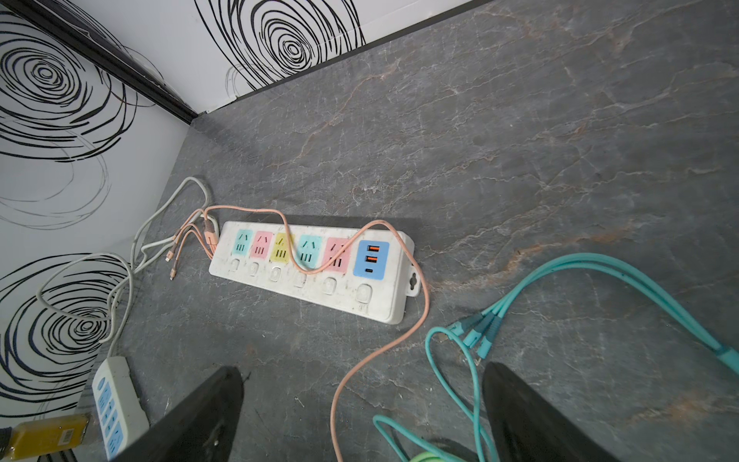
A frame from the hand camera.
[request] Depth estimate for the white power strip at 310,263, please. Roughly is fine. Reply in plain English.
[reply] It's about 29 cm away.
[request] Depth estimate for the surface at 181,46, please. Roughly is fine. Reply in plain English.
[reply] It's about 56 cm away.
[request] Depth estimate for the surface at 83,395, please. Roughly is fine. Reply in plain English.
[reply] It's about 53 cm away.
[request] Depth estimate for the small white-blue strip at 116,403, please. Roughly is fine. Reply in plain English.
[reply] It's about 40 cm away.
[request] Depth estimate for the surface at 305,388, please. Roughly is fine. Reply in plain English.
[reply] It's about 27 cm away.
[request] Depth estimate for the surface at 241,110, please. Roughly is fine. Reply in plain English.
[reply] It's about 56 cm away.
